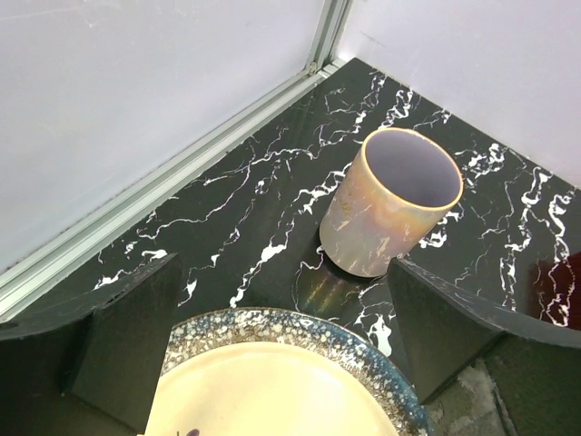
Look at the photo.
Depth check: which is nearer the camera, the surface at column 228, row 159 or the surface at column 107, row 329? Answer in a sentence.
Answer:
Of the surface at column 107, row 329 and the surface at column 228, row 159, the one nearer the lens is the surface at column 107, row 329.
What's the depth to the surface at column 432, row 91? (Unit: inches) Roughly is fine. Answer in a sentence.
Answer:
The surface at column 432, row 91 appears at a camera distance of 22 inches.
What's the distance to the surface at column 435, row 347 from the camera position? (Unit: inches) Roughly is fine. Answer in a sentence.
Answer:
The z-distance from the camera to the surface at column 435, row 347 is 4 inches.
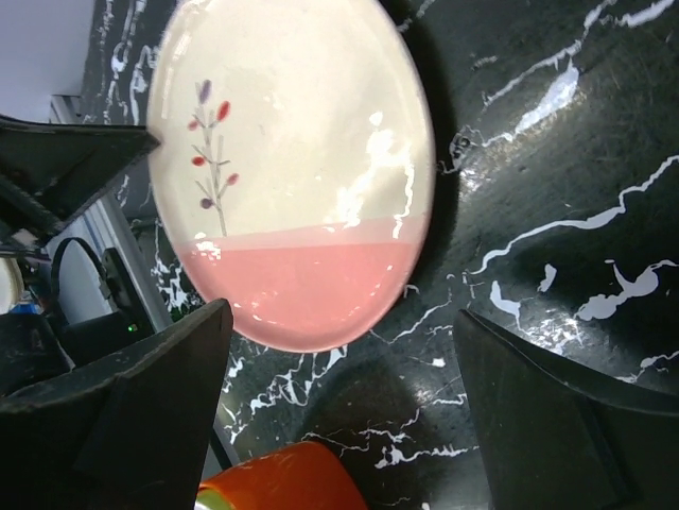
Depth check: which is nearer the camera, the surface at column 608, row 167 or the surface at column 488, row 440? Answer in a sentence.
Answer:
Of the surface at column 488, row 440 and the surface at column 608, row 167, the one nearer the lens is the surface at column 488, row 440.
What's the depth to the surface at column 616, row 86? (Unit: inches) Roughly is fine. Answer in a sentence.
Answer:
The surface at column 616, row 86 appears at a camera distance of 5 inches.
What's the distance to the surface at column 312, row 204 from the camera position? (Unit: inches) Roughly is fine. Answer in a sentence.
Answer:
The z-distance from the camera to the surface at column 312, row 204 is 9 inches.
